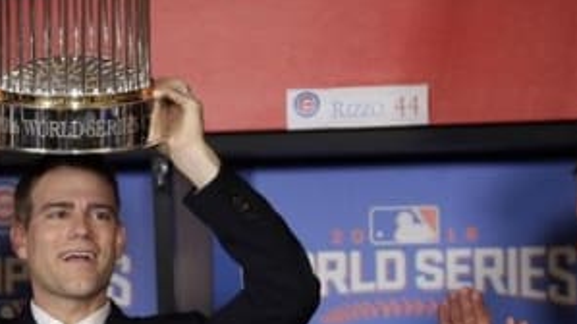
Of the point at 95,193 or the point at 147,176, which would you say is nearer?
the point at 95,193

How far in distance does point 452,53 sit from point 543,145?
0.24 metres

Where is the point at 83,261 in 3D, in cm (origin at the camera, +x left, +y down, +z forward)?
(33, 16, 296)

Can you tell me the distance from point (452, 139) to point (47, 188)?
33.7 inches

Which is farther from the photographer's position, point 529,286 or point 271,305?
point 529,286

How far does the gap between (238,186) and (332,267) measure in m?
0.85

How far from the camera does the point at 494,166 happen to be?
12.1 feet

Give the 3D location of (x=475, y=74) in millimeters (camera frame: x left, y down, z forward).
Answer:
(-349, -165, 3512)

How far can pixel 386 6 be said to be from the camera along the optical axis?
3.54 m

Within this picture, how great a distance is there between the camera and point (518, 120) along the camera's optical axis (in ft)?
11.5

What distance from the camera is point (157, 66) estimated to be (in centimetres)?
357

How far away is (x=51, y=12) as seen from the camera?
2.94 metres

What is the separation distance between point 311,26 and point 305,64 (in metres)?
0.08

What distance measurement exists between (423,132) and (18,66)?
1.00m

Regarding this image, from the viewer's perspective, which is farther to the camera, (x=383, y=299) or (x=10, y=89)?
(x=383, y=299)

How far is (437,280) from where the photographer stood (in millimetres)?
3714

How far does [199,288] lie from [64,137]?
1.00 metres

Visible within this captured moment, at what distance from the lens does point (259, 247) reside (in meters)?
2.89

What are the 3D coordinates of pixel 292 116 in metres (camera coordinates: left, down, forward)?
(-0.01, -0.09, 3.53)

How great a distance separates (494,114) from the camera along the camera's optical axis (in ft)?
11.5

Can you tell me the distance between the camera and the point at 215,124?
3536 millimetres
